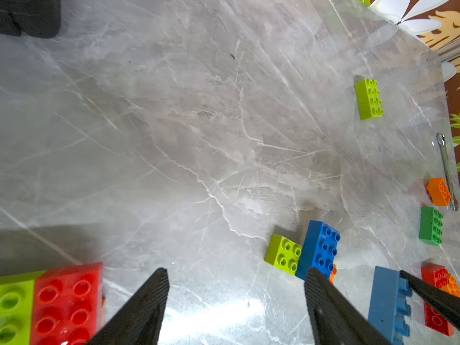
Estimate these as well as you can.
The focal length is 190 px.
Q1. How far is it, along the gripper's heading, from the fingertips to the joined lime brick at column 282, row 255 (centimetres)? Reply in plain English.
A1. Around 9.1cm forward.

Q2. Looking at the image, how far left or right of the fingertips is the joined lime brick at column 282, row 255 (centimetres)? Reply in plain English.
A2. Something like 5.2cm right.

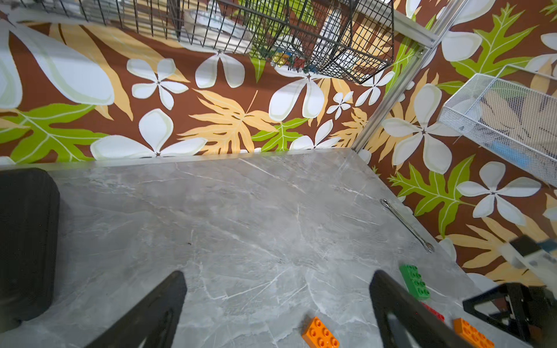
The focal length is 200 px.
Q3. How far is it, along the gripper's heading, from the fingertips to the small orange block at column 318, row 336 (centimetres)? Reply in plain English.
A3. Around 9.9cm forward.

Q4. Looking at the image, how far left or right of the fingertips is the small orange block at column 318, row 336 (centimetres)? Reply in plain English.
A4. Something like 6.3cm right.

